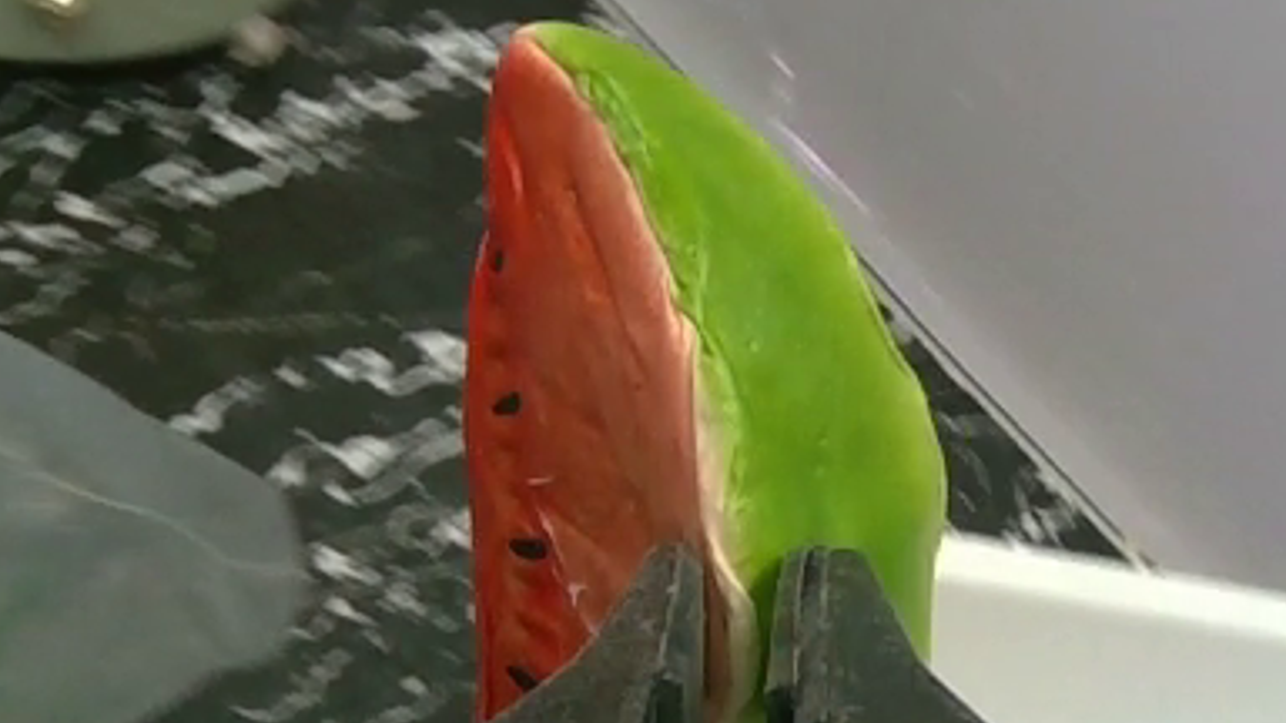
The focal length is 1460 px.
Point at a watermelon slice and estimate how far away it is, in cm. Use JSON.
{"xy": [698, 406], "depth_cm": 14.3}
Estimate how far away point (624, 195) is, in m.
0.148
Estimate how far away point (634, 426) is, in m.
0.149
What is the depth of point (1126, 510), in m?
0.658
